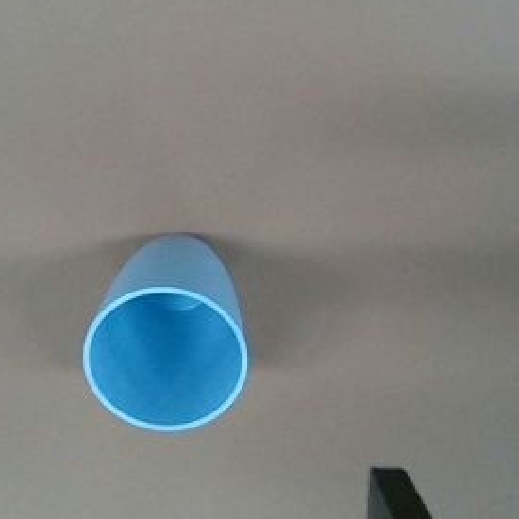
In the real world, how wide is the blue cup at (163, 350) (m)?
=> 0.078 meters
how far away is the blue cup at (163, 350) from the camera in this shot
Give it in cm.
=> 41.2 centimeters
